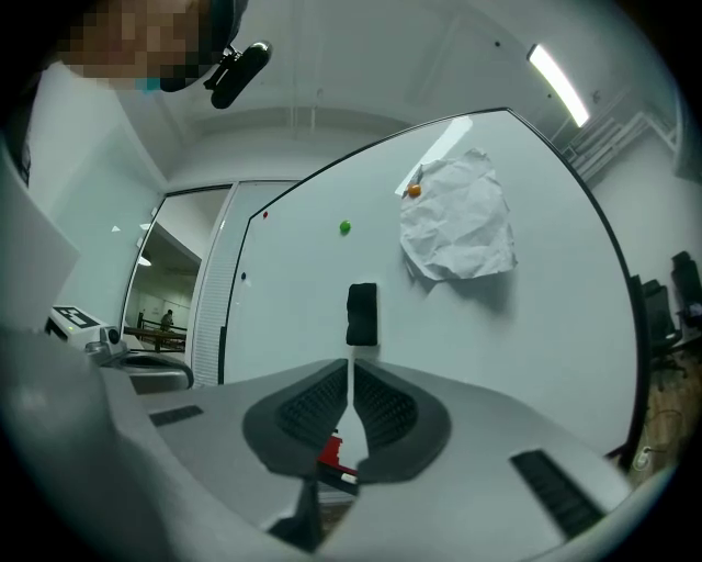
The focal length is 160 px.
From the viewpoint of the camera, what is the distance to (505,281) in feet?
0.69

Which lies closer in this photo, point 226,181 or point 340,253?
point 340,253

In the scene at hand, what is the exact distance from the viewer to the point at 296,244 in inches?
19.23

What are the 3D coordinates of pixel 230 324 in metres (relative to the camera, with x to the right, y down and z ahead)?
(-0.493, 0.181, 0.576)

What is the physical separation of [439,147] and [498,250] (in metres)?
0.33

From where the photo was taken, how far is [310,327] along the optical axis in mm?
374

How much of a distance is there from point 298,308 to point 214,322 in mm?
799

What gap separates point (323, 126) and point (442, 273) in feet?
7.89

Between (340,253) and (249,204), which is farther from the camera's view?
(249,204)

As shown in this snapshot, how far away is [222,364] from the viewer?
523mm

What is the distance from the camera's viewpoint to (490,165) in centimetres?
23.3

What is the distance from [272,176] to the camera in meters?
1.30

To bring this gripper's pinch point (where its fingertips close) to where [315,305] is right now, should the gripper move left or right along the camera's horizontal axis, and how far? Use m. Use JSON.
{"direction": "left", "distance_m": 0.081}

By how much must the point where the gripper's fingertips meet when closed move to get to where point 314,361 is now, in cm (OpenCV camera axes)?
(-7.9, 13.0, 23.9)

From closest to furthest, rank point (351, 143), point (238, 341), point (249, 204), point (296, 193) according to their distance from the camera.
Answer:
point (238, 341)
point (296, 193)
point (249, 204)
point (351, 143)

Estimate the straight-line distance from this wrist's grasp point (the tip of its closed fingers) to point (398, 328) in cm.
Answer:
19.6

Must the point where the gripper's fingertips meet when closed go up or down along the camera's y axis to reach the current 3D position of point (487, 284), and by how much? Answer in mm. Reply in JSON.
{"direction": "up", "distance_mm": 45}

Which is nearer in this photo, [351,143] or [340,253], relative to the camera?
[340,253]

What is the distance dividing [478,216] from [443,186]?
116 mm

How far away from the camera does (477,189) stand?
0.25m

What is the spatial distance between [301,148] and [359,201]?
69.74 inches

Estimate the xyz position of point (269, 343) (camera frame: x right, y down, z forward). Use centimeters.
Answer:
(-23.9, 18.1, 43.2)

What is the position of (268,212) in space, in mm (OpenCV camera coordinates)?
(-381, -304, 675)

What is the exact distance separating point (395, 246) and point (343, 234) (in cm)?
14.0

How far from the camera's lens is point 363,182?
1.393ft

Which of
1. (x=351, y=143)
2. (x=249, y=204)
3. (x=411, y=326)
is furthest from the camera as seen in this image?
(x=351, y=143)

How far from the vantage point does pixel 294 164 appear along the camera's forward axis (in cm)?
142.5
